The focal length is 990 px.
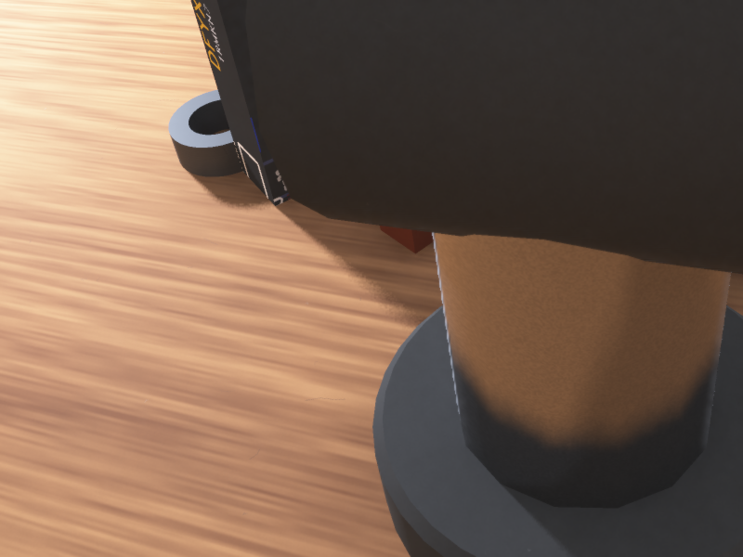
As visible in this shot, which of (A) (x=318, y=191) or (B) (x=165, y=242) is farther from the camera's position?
(B) (x=165, y=242)

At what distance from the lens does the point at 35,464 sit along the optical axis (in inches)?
15.39

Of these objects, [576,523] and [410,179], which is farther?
[576,523]

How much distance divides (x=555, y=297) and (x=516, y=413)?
53mm

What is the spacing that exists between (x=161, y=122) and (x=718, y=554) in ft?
1.276

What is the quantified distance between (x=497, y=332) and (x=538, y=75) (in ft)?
0.297

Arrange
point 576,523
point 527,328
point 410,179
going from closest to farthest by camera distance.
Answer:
1. point 410,179
2. point 527,328
3. point 576,523

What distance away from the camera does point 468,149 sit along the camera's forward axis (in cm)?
20.0

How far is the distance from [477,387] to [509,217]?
8.6 cm

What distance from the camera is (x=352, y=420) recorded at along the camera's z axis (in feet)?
1.257

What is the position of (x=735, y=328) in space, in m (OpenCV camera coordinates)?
(0.126, 0.017, 0.342)

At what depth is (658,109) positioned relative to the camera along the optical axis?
18.1 cm

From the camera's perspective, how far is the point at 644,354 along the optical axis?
0.831 feet

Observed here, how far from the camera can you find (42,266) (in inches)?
18.89

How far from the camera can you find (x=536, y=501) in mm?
305

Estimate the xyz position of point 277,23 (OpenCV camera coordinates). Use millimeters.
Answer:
(-19, -52, 201)

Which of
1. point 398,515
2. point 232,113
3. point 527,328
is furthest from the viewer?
point 232,113

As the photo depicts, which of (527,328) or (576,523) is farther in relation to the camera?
(576,523)

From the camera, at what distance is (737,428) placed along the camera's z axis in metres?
0.313

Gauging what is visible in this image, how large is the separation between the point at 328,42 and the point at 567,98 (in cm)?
4.9

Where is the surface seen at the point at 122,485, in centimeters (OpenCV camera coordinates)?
(-9.5, 7.9, 37.7)

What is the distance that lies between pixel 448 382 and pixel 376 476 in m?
0.048

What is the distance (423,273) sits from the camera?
1.431ft
